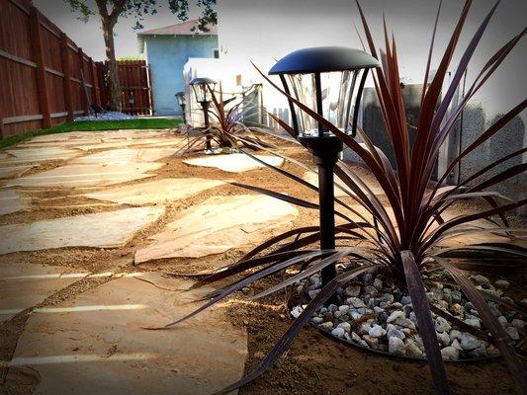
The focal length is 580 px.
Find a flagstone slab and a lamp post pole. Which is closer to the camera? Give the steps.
Flagstone slab: pixel (220, 226), depth ≈ 130.3 cm
Lamp post pole: pixel (326, 191), depth ≈ 90.2 cm
Compare the depths: 90.2 < 130.3
Closer: lamp post pole
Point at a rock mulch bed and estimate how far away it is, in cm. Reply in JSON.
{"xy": [397, 319], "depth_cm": 86.6}
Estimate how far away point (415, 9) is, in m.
1.719
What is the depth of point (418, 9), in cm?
170.5
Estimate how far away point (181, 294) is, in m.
0.976
